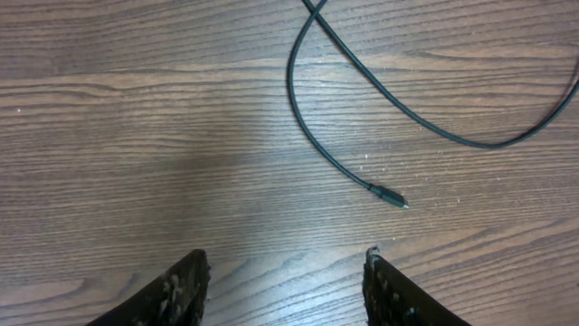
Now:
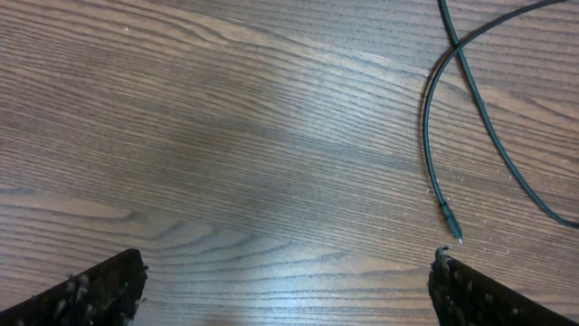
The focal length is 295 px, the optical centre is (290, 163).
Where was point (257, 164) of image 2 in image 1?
[189, 196]
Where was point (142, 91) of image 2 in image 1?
[55, 164]
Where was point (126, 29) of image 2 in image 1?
[18, 110]
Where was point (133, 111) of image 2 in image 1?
[53, 185]
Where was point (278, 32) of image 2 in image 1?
[165, 67]
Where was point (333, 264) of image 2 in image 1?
[297, 267]
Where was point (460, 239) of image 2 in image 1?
[406, 205]
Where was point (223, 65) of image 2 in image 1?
[124, 115]
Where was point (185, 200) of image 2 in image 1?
[133, 252]
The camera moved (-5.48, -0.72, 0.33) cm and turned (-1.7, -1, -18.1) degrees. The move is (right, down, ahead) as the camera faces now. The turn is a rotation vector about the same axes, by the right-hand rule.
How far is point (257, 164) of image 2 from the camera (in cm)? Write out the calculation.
Same point in image 1: (189, 196)
Lens distortion: small
Without the rotation = (189, 196) rotated by (1.7, 1, 18.1) degrees = (191, 155)
Disparity in x = 191 − 257 = -66 px
Pixels from centre = 191 − 290 = -99 px
Depth = (focal length × move right − pixels from centre × move ahead) / disparity = (295 × (-5.48) − (-99) × 0.33) / (-66) = (-1616.6 − (-32.67)) / (-66) = -1583.93 / (-66) = 24.0 cm
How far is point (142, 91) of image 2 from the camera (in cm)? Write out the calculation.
Same point in image 1: (55, 164)
Lens distortion: small
Without the rotation = (55, 164) rotated by (1.7, 1, 18.1) degrees = (75, 84)
Disparity in x = 75 − 142 = -67 px
Pixels from centre = 75 − 290 = -215 px
Depth = (focal length × move right − pixels from centre × move ahead) / disparity = (295 × (-5.48) − (-215) × 0.33) / (-67) = (-1616.6 − (-70.95)) / (-67) = -1545.65 / (-67) = 23.1 cm
